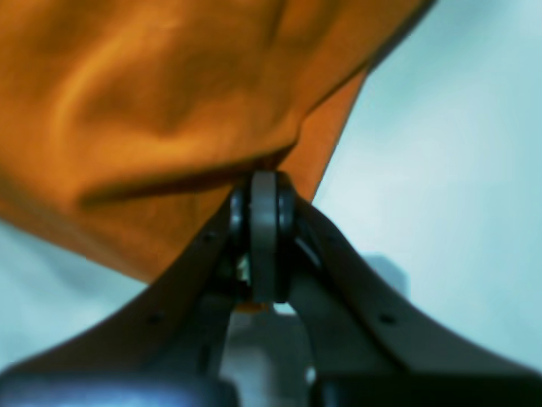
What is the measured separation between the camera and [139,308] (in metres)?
0.06

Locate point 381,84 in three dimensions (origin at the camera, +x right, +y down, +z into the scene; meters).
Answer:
(0.057, -0.062, 0.161)

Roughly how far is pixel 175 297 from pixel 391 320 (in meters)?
0.04

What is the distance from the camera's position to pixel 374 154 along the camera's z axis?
0.16 m

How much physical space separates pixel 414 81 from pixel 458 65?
23 mm

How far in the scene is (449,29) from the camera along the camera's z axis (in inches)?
6.28

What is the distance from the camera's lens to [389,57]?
6.36 inches

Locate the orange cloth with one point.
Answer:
[103, 102]

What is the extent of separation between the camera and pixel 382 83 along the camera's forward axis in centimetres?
16.1

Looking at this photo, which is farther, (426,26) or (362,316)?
(426,26)

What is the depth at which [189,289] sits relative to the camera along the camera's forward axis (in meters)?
0.07

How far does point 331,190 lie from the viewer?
160 mm

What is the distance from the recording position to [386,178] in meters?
0.16

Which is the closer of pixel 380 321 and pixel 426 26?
pixel 380 321

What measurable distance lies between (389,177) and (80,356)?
0.15m

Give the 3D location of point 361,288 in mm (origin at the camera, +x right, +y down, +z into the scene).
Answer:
(19, 18, 66)

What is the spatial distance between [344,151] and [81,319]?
6.35 inches
